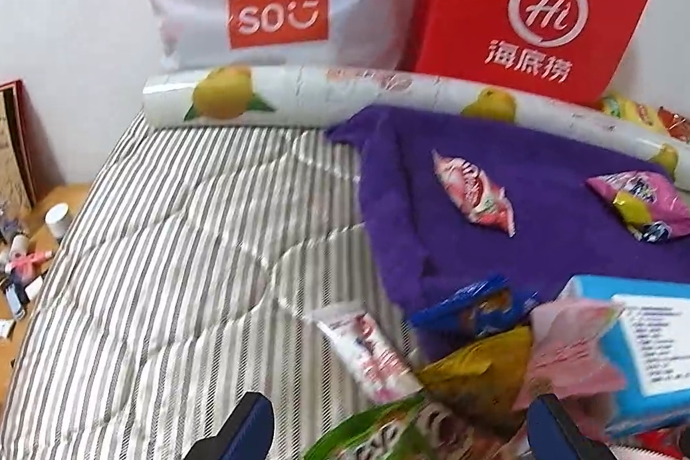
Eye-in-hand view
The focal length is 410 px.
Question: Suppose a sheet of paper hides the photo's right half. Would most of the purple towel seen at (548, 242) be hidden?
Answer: yes

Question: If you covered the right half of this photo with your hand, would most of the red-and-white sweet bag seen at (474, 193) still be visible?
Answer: no

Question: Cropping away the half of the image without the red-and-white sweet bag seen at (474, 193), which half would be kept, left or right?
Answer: right

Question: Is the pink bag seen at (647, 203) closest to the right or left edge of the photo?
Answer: right

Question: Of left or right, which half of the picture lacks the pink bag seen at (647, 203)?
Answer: left

